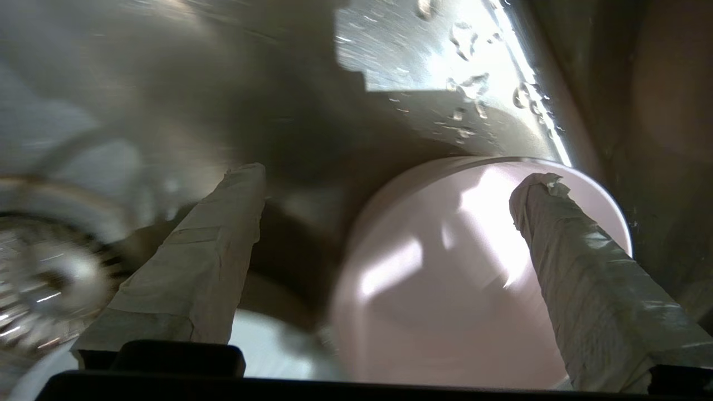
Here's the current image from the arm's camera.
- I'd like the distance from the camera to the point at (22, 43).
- 0.137 meters
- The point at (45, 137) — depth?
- 0.148 meters
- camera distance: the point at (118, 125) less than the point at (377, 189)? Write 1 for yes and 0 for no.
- 1
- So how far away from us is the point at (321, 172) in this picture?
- 0.182 meters
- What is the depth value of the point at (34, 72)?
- 0.140 meters
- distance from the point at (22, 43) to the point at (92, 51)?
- 0.023 meters
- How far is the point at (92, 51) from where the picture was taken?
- 0.143 meters
